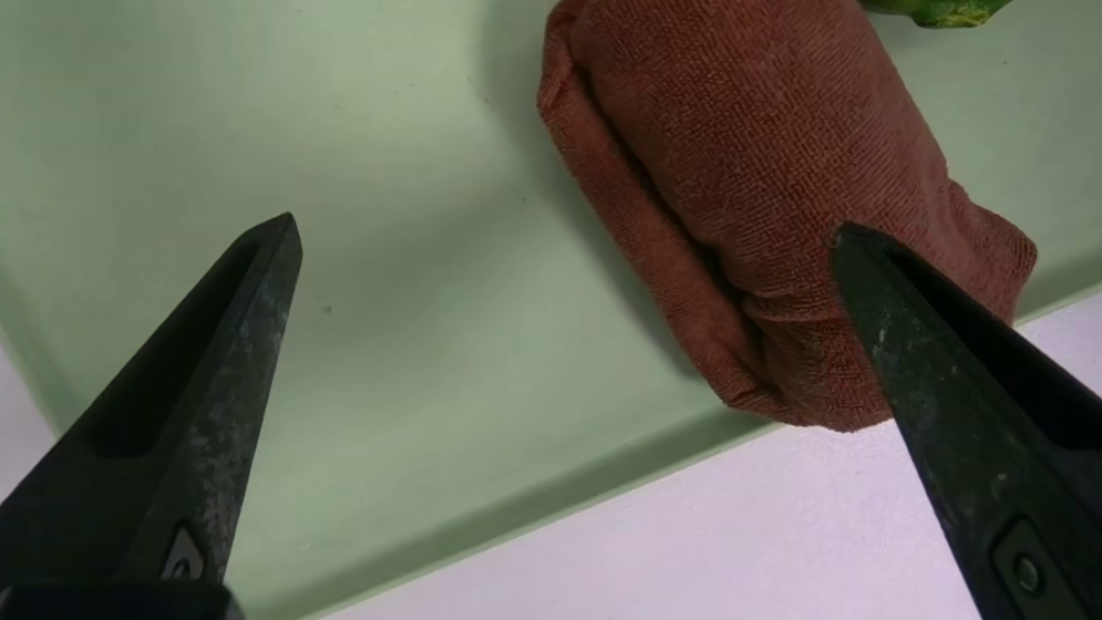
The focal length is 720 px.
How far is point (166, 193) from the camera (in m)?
0.214
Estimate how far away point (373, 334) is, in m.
0.221
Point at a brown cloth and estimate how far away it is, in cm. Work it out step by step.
Pixel: (752, 181)
Opposite edges: (629, 261), (903, 85)
Size in pixels = sqrt((903 - 629)^2 + (261 - 85)^2) = 326 px
Real size: about 7.6 cm
Depth = focal length * real size / size in pixels = 720 * 7.6 / 326 = 16.8 cm
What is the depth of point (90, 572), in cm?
6.1
